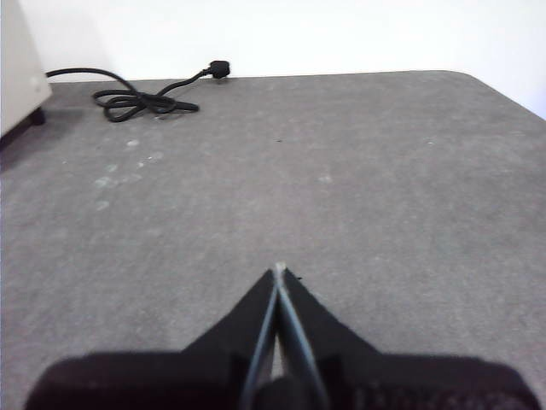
**Give me the depth of the point at (26, 254).**
31.1 cm

**Determine whether the point at (169, 99) is positioned at a distance of less than 30 cm from the camera. Return a boolean.**
False

**Depth of the point at (534, 141) from the viewer?**
47.8 cm

